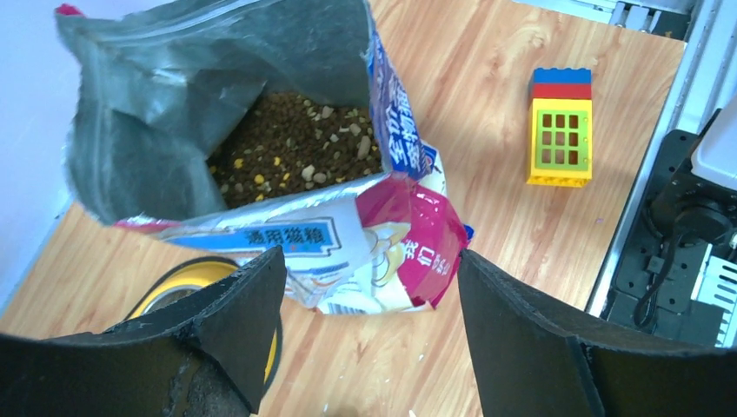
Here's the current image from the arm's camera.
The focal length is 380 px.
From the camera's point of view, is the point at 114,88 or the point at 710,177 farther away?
The point at 710,177
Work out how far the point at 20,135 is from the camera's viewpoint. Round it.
50cm
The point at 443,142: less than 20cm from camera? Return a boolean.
False
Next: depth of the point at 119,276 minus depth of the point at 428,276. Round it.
18cm
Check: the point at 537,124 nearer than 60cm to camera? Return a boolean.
True
